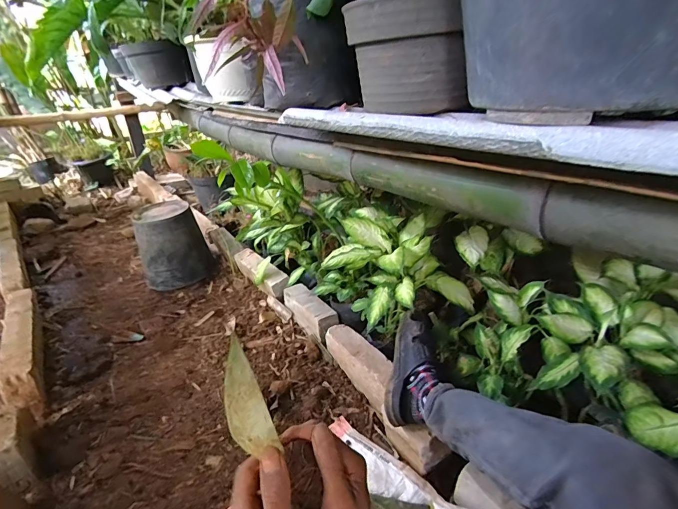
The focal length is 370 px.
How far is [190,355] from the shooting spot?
126.8 centimetres

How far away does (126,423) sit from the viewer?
1.033m

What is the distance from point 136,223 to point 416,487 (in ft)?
4.788

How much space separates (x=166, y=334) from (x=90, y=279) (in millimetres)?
743

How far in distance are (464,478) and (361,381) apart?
36.5 centimetres

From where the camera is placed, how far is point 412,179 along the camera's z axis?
0.551m

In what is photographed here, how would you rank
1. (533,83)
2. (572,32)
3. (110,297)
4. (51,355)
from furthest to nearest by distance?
(110,297) > (51,355) > (533,83) > (572,32)

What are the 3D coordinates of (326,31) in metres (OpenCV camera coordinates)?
(-0.023, -0.401, 0.662)

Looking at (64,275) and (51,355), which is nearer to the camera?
(51,355)

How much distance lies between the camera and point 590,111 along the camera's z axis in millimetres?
294

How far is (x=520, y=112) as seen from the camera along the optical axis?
32.7cm

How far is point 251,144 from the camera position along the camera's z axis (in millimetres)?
1019

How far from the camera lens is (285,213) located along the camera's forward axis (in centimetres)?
135.6

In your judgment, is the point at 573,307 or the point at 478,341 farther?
the point at 478,341

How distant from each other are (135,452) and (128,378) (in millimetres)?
324

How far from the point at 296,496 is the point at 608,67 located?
0.403 meters

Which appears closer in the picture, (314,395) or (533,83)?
(533,83)

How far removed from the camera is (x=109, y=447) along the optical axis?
97.1cm

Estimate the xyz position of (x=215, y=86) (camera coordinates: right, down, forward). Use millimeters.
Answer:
(-357, -484, 1057)

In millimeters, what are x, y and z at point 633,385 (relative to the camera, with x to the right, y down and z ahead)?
(536, 239, 666)

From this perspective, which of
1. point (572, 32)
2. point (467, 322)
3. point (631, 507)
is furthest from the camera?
point (467, 322)

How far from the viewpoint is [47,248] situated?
7.052 feet

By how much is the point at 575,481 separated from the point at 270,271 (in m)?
1.161
